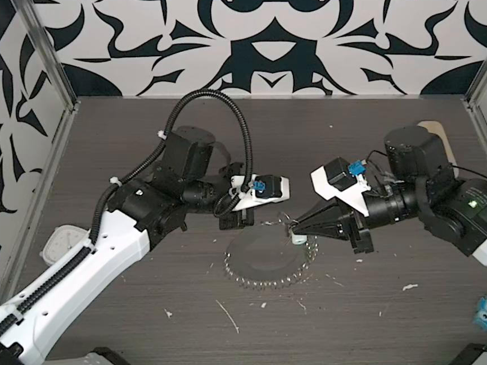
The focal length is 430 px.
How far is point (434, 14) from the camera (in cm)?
107.3
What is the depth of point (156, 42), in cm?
113.0
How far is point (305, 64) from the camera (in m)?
1.19
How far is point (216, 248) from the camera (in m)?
0.95
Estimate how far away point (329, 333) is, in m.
0.83
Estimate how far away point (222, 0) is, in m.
1.04
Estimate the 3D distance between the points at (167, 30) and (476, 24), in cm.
79.3
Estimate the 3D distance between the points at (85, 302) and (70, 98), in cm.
89.6
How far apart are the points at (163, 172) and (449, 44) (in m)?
0.91
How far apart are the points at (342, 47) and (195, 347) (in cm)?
80.6
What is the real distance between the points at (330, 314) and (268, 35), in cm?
68.9
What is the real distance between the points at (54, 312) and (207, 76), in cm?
86.1
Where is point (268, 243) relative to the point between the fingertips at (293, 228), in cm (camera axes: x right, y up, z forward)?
-3.5, -2.8, 2.4
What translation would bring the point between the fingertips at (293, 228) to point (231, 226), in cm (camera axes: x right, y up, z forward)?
-9.1, -0.4, 3.7
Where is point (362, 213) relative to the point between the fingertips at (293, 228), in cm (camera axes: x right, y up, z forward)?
8.5, 3.1, -5.4
